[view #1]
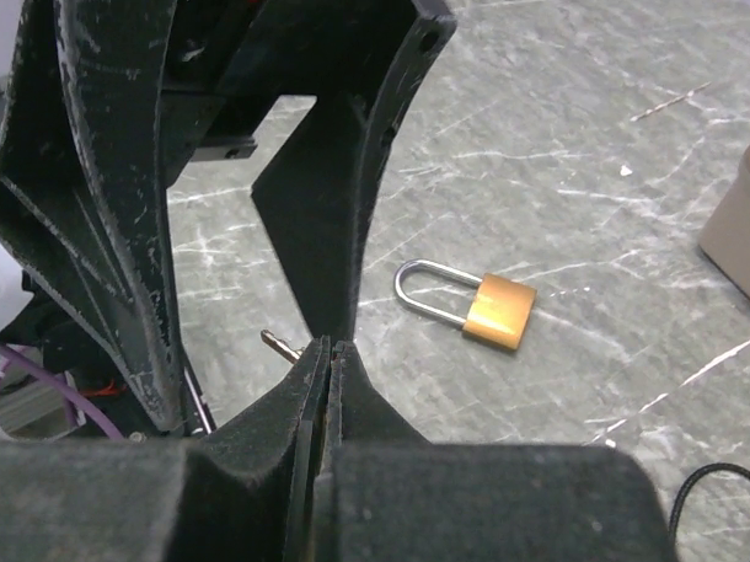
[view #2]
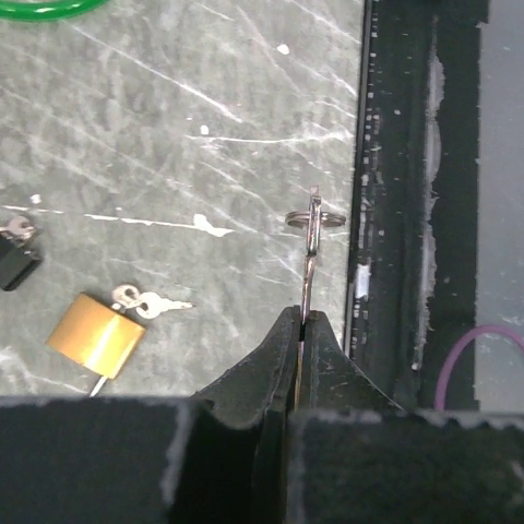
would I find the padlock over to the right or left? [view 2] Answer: left
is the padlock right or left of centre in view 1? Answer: right
